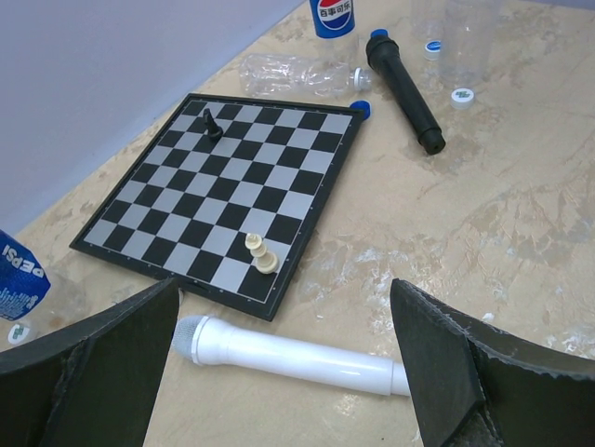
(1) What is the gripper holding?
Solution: Nothing
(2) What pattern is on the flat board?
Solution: Black and silver checks
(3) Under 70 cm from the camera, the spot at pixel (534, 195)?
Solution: Yes.
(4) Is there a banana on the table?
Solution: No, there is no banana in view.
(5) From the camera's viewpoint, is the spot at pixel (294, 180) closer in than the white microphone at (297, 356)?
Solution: No.
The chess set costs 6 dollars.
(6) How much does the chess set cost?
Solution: The chess set costs 6 dollars.
